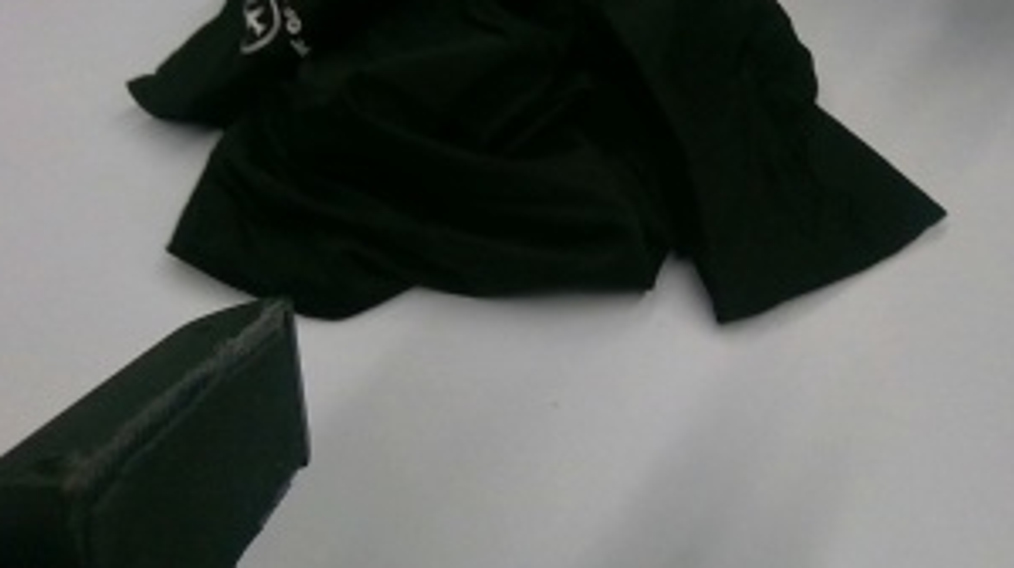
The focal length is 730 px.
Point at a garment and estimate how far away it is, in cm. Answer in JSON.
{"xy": [528, 106], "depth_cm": 23.5}
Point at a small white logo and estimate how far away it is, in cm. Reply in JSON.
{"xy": [268, 21], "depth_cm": 24.2}
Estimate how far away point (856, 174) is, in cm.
27.1
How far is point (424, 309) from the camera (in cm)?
22.8
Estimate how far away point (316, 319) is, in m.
0.223
